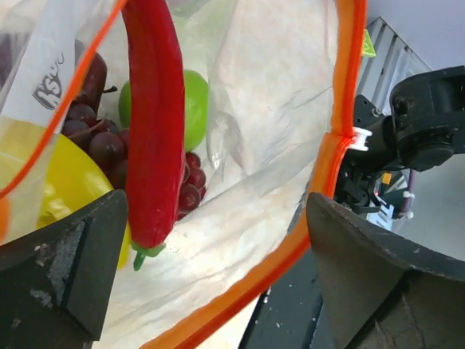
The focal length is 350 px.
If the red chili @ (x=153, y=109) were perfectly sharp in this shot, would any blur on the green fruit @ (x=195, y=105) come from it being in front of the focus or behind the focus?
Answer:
behind the focus
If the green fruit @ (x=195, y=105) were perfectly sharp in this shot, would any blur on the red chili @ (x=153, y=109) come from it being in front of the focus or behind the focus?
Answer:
in front of the focus
